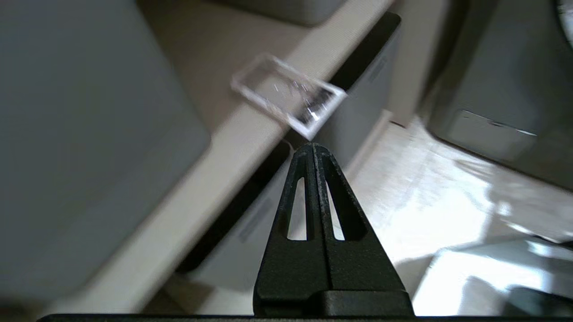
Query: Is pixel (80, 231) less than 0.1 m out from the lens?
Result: Nope.
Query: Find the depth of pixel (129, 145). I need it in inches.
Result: Somewhere near 10.0 in.
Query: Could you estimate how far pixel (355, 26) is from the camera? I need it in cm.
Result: I'd say 44.6 cm.
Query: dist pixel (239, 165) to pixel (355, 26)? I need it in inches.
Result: About 11.3 in, straight-line.
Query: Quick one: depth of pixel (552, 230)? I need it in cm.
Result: Pixel (552, 230) sits about 64.2 cm away.
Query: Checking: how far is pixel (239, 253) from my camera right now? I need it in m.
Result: It's roughly 0.460 m from the lens.
